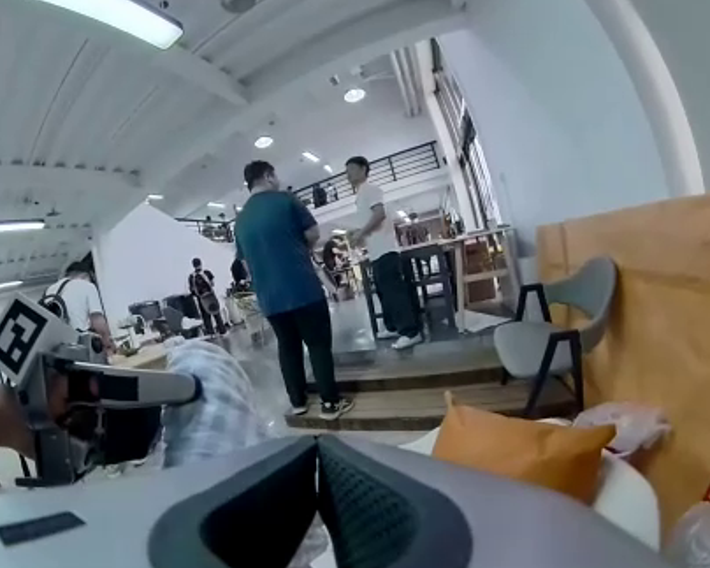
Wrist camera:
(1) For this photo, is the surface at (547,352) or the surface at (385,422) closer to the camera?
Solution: surface at (547,352)
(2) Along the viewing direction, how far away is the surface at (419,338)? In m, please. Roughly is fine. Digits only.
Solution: 2.1
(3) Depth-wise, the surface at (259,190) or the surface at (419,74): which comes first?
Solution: surface at (259,190)
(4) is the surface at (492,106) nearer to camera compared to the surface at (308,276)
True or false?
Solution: false
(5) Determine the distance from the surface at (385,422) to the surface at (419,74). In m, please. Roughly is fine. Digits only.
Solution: 6.6
